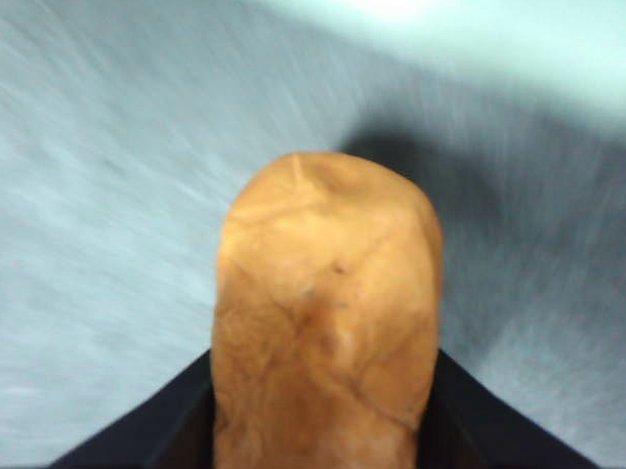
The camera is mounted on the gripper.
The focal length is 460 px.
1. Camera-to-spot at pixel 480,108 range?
14.4 centimeters
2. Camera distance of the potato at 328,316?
7.7 centimeters
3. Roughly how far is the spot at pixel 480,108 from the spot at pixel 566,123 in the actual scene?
2.5 centimeters
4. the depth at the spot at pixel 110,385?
18.8 centimeters
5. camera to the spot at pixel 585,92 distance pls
13.5 centimeters
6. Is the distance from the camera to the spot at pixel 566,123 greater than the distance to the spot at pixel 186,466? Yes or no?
Yes
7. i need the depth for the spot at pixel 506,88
14.1 centimeters
